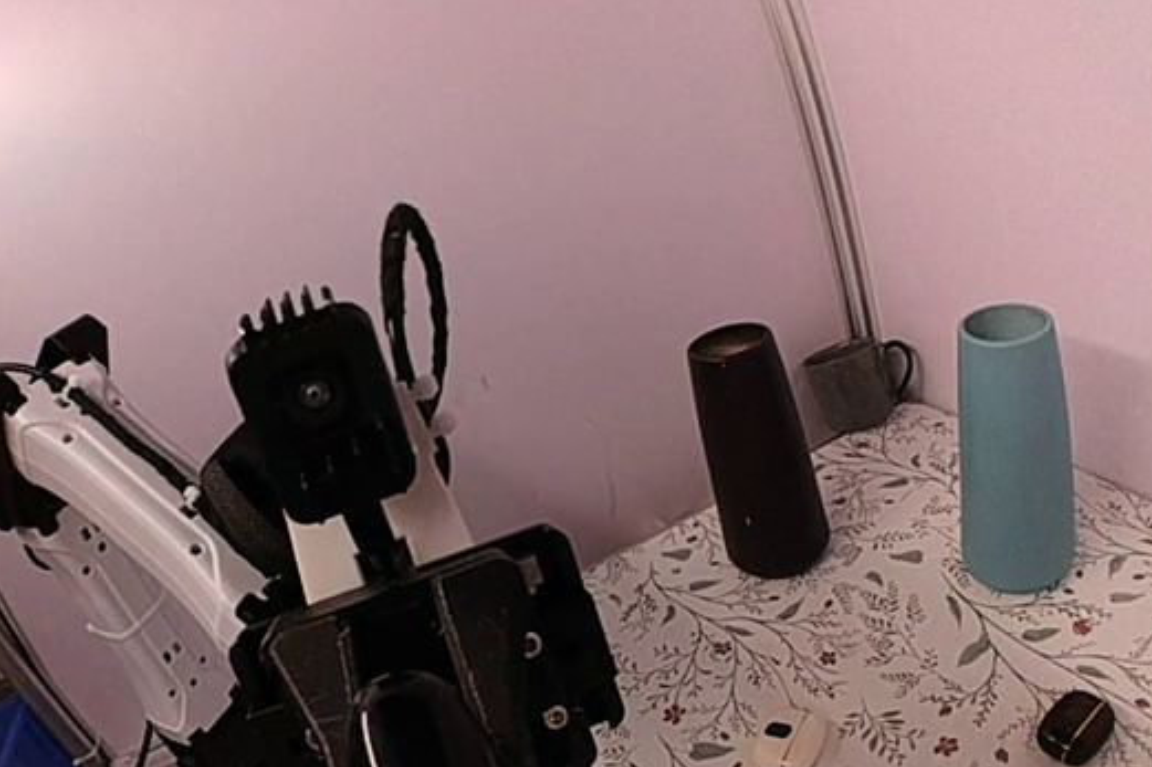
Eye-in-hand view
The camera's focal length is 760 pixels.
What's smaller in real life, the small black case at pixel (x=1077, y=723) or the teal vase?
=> the small black case
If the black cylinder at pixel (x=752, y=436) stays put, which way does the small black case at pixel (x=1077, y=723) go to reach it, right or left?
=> left
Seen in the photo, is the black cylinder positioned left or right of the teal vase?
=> left
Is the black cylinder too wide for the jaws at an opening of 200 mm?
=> no
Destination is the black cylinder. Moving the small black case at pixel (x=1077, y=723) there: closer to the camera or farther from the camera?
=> farther
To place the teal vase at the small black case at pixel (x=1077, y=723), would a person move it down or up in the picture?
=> down
